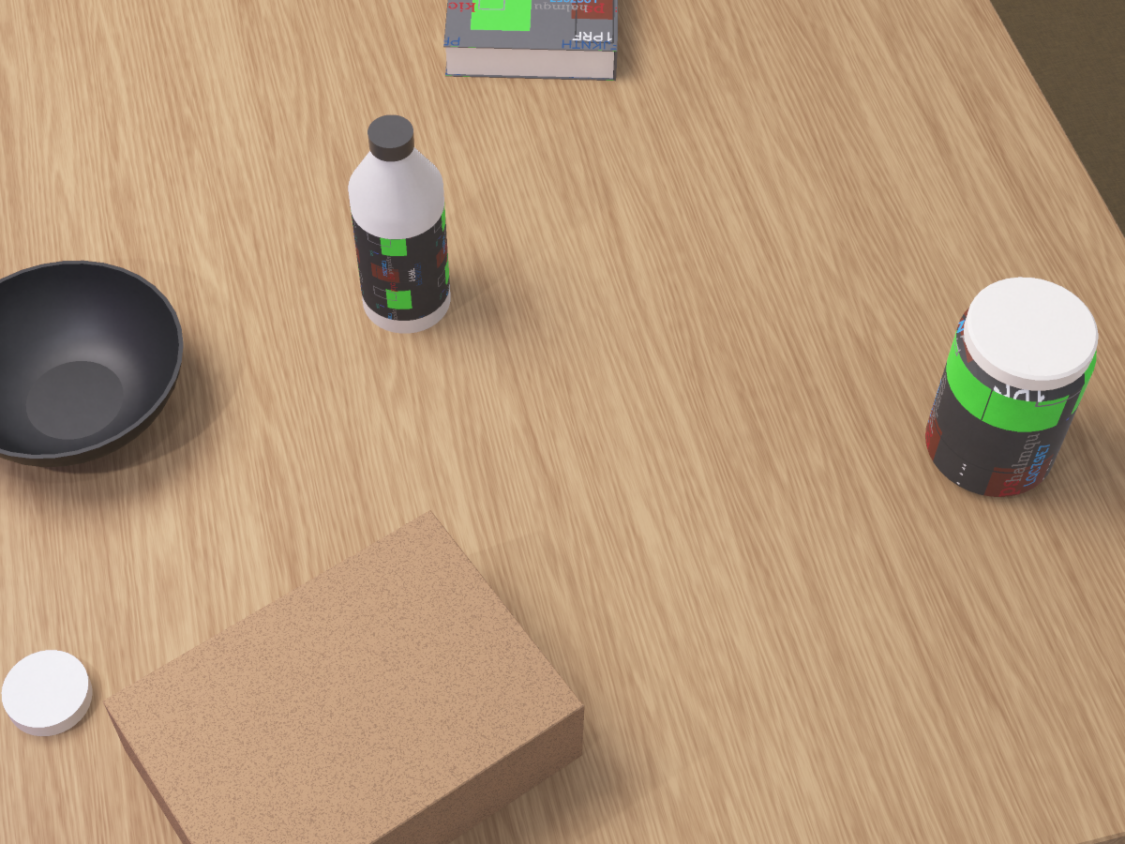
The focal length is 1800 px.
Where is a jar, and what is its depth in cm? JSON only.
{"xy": [1012, 386], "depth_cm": 112.9}
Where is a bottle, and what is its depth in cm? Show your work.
Pixel: (399, 231)
Edges: (354, 229), (444, 218)
Size in the image = √((444 - 354)² + (229 - 218)²) = 91 px
True size ≈ 6.2 cm
Depth = focal length · true size / size in the image = 1800 · 6.2 / 91 = 122.6 cm
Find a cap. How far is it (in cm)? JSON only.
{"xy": [47, 693], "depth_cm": 112.2}
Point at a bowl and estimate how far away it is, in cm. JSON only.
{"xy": [82, 361], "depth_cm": 127.9}
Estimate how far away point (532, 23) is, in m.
1.439
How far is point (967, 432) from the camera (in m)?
1.179
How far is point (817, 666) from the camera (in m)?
1.153
